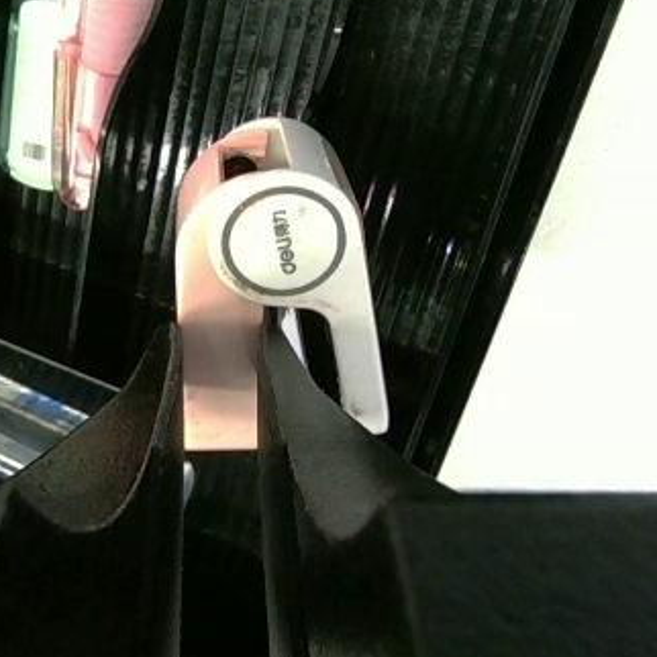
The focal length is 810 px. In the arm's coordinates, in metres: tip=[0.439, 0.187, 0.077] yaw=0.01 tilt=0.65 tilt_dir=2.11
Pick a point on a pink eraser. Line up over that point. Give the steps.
Pink eraser: at (217, 317)
Spot straight below the gripper: (225, 323)
Gap right in the image ≈ 0.001 m
Gap up in the image ≈ 0.005 m
Image right, in the arm's axes = (cos(yaw), sin(yaw)) = (cos(0.01), sin(0.01)) = (1.000, 0.010)
Image up, in the arm's axes = (-sin(yaw), cos(yaw)) = (-0.010, 1.000)
Move = gap right × image right + gap up × image up = 0.001 × (1.000, 0.010) + 0.005 × (-0.010, 1.000) = (0.001, 0.005) m
Target = tip + move = (0.439, 0.187) + (0.001, 0.005) = (0.440, 0.192) m
Length of the move = √(0.001² + 0.005²) = 0.005 m
Lined up already (within 0.02 m)? 0.005 < 0.02, so yes
